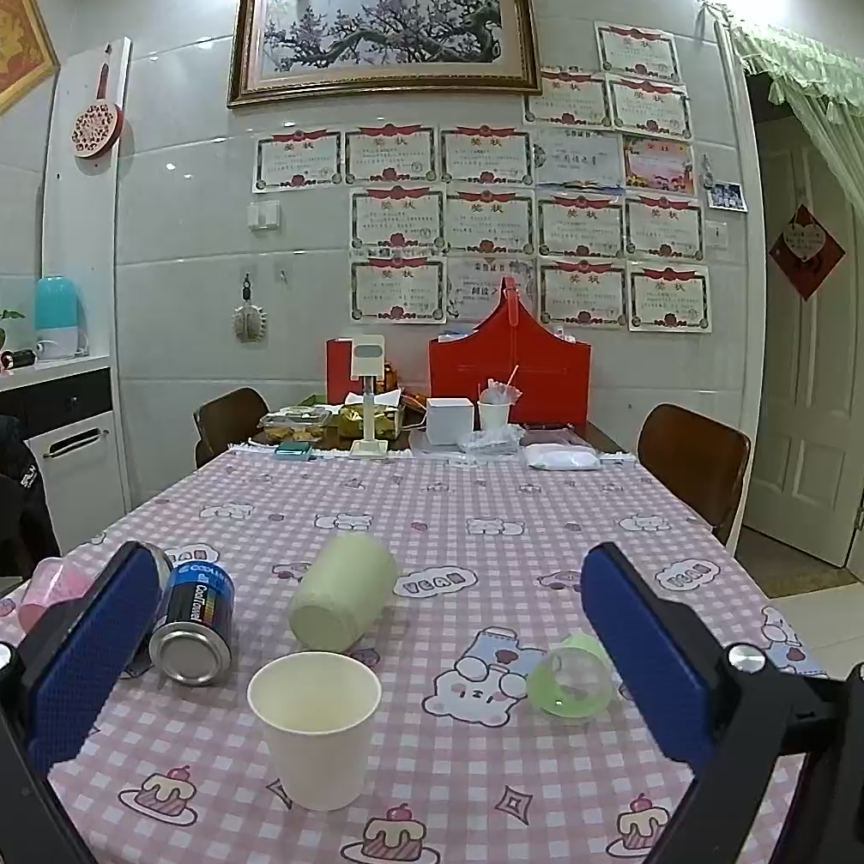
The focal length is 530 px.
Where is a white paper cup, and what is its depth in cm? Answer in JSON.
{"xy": [315, 703], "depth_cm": 28.9}
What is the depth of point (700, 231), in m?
1.327
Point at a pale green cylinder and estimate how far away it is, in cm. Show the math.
Position in the image: (348, 583)
Edge pixels: (307, 572), (378, 616)
Size in the image = √((378 - 307)² + (616 - 572)²) = 84 px
Real size ≈ 7.2 cm
Depth = focal length × real size / size in the image = 530 × 7.2 / 84 = 45.4 cm
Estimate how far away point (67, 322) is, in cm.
157.9
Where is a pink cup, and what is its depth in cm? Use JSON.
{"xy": [57, 579], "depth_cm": 40.9}
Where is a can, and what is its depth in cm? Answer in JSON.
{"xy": [190, 641], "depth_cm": 35.5}
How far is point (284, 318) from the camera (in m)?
1.585
